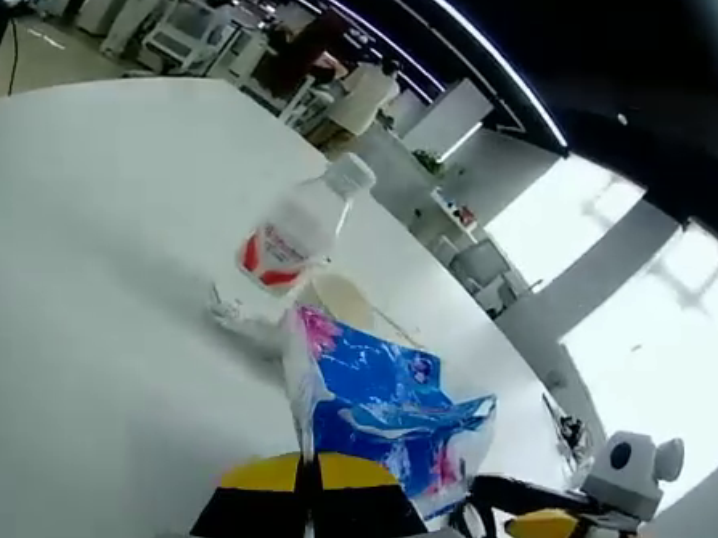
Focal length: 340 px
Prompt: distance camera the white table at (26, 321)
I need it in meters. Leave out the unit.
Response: 0.169

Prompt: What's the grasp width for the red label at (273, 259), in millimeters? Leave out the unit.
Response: 47

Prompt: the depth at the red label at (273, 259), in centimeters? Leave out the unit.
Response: 24.6

